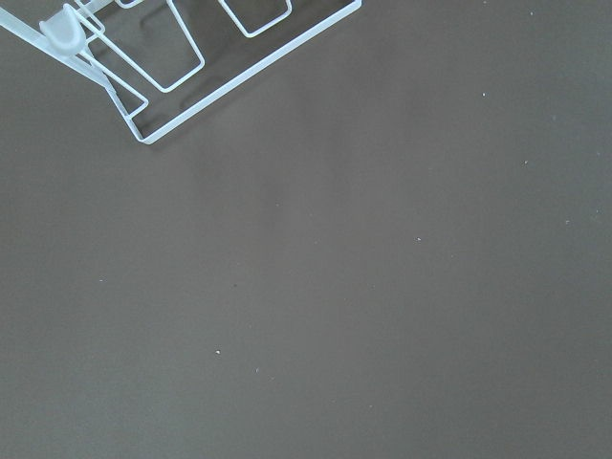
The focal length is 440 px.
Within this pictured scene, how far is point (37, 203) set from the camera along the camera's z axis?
40.1 cm

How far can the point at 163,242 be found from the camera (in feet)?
1.289

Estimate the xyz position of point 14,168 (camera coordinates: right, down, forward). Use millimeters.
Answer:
(-265, -58, 402)

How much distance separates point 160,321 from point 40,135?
0.200m

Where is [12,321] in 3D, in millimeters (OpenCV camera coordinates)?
(-268, 82, 405)

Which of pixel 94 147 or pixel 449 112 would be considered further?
pixel 94 147

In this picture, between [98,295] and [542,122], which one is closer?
[542,122]

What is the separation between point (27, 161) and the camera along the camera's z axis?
40.1cm

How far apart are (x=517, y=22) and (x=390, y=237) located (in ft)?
0.677

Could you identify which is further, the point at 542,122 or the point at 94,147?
the point at 94,147

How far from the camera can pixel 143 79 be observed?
15.37 inches

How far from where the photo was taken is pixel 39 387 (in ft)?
1.325

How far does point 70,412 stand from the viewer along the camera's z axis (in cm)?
40.2

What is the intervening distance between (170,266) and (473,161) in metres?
0.275

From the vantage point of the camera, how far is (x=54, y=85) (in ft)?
1.307

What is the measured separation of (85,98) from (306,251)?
0.240 meters

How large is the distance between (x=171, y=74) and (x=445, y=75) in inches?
9.23

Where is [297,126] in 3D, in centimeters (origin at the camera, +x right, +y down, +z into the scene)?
(-0.7, -9.1, 38.2)

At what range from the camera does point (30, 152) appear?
0.401 metres

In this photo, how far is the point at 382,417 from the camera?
38.0 centimetres

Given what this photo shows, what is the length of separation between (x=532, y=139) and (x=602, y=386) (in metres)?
0.213
